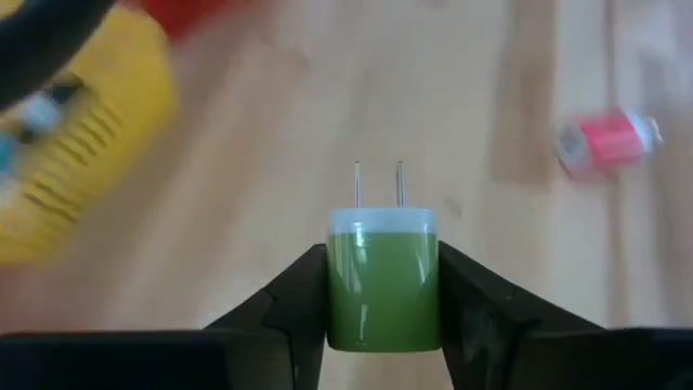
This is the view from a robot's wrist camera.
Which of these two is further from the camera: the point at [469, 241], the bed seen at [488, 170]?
This image doesn't seem to have a bed in it.
I need to know which of the point at [420, 127] and the point at [286, 264] is farther from the camera.
I think the point at [420, 127].
how far away is the green plug adapter seen at [384, 286] from the camera in this shot
That's 8.1 centimetres.
The point at [49, 304] is less than 40 centimetres from camera, true? True or false?
True
